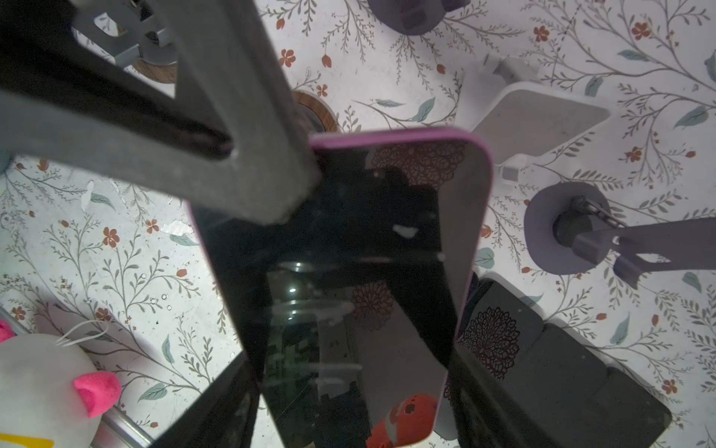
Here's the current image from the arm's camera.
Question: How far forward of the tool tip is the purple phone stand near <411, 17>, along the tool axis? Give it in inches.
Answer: 9.0 in

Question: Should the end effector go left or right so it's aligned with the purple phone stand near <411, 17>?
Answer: right

